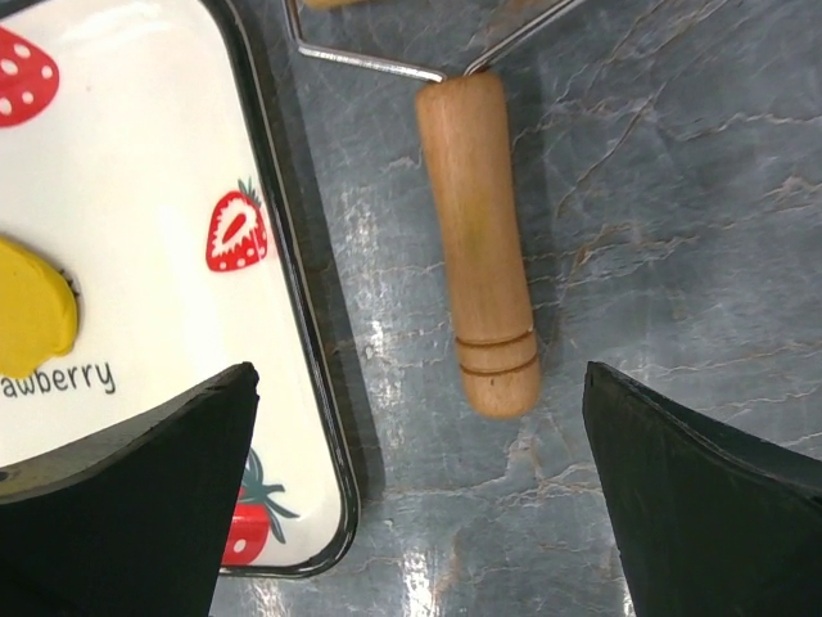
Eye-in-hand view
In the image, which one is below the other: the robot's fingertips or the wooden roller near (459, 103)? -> the robot's fingertips
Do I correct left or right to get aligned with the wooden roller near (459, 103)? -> right
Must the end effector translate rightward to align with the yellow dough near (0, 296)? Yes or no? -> no
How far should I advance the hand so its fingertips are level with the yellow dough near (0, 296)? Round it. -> 10 cm
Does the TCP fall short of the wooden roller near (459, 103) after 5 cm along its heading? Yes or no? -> yes
